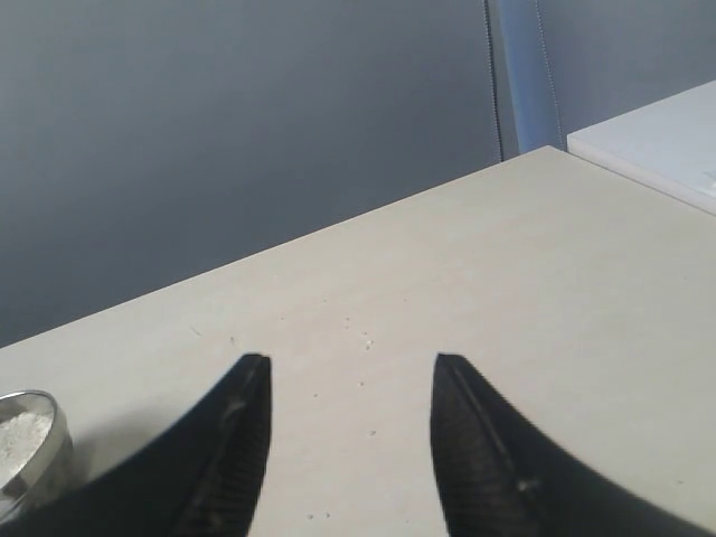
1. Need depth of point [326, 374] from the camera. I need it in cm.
About 45.2 cm.
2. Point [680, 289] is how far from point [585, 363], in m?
Close to 0.104 m.
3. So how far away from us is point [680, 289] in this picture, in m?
Point [680, 289] sits about 0.417 m away.
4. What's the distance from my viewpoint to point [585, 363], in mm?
That's 382 mm.
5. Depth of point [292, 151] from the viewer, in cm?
About 91.9 cm.
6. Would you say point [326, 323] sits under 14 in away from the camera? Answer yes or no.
no
